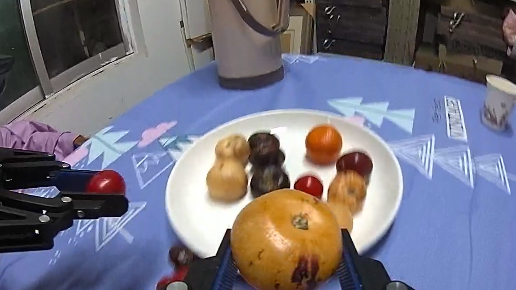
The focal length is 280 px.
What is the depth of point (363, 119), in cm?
44.1
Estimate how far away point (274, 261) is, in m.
0.092
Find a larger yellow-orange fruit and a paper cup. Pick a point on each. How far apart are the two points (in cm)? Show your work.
Larger yellow-orange fruit: at (286, 248), depth ≈ 9.3 cm
Paper cup: at (500, 102), depth ≈ 36.2 cm
Difference across the image ≈ 40.0 cm
Depth difference = 36.2 - 9.3 = 26.9 cm
Total distance = sqrt(difference across the image^2 + depth difference^2) = sqrt(40.0^2 + 26.9^2) = 48.2 cm
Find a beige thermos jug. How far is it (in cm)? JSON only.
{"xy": [247, 4], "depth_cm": 47.0}
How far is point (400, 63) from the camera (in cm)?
130.8
